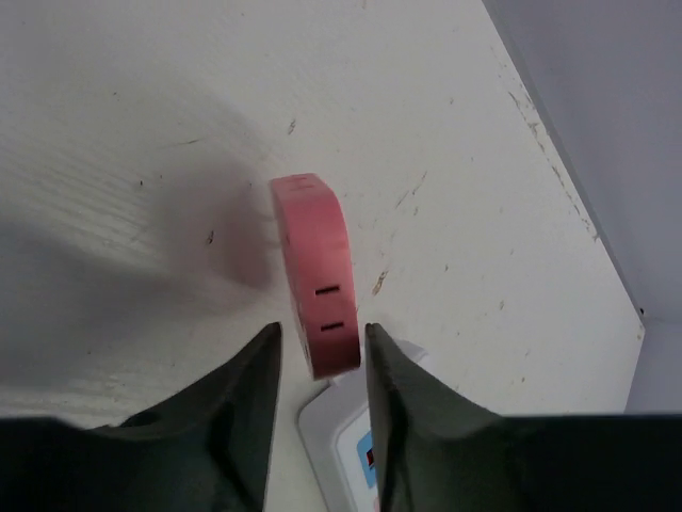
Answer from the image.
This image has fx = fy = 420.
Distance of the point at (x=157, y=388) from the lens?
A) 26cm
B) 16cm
B
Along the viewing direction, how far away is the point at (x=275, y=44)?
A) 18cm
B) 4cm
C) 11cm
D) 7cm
A
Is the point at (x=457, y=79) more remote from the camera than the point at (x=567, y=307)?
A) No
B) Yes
A
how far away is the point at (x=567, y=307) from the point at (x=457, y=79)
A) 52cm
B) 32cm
B
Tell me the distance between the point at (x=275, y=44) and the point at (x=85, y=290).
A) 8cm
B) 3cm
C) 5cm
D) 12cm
D
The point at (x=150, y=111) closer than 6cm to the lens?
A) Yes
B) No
B
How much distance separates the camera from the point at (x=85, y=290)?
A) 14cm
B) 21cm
A
